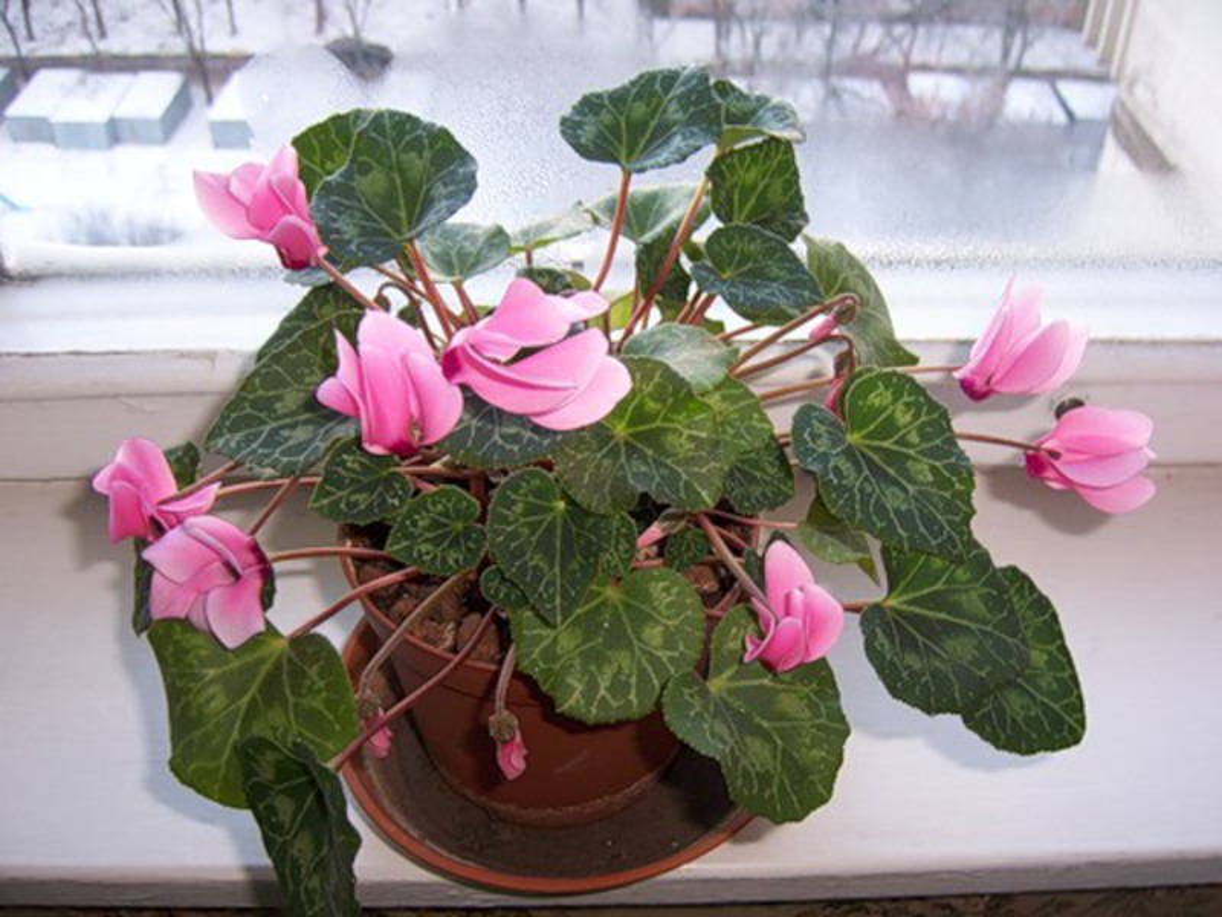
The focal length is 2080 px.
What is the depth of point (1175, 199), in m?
0.933
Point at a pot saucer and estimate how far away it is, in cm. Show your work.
Position in the image: (524, 847)
Opposite edges: (350, 789), (720, 844)
Size in pixels = sqrt((720 - 350)^2 + (844 - 789)^2) = 374 px
Real size: about 14.2 cm
Distance = focal length * real size / size in pixels = 2080 * 14.2 / 374 = 79.0 cm
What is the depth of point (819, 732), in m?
0.673
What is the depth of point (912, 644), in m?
0.690
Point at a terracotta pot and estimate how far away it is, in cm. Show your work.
Position in the image: (549, 735)
Opposite edges: (344, 573), (637, 797)
Size in pixels = sqrt((637 - 344)^2 + (797 - 573)^2) = 369 px
Real size: about 13.4 cm
Distance = focal length * real size / size in pixels = 2080 * 13.4 / 369 = 75.5 cm
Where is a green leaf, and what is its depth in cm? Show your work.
Position in the image: (762, 725)
Opposite edges: (709, 664), (827, 800)
Size in pixels = sqrt((827 - 709)^2 + (800 - 664)^2) = 180 px
Real size: about 5.8 cm
Distance = focal length * real size / size in pixels = 2080 * 5.8 / 180 = 67.0 cm
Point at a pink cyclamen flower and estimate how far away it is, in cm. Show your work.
Position in the image: (552, 361)
Opposite edges: (454, 336), (631, 384)
Size in pixels = sqrt((631 - 454)^2 + (384 - 336)^2) = 183 px
Real size: about 5.3 cm
Distance = focal length * real size / size in pixels = 2080 * 5.3 / 183 = 60.2 cm
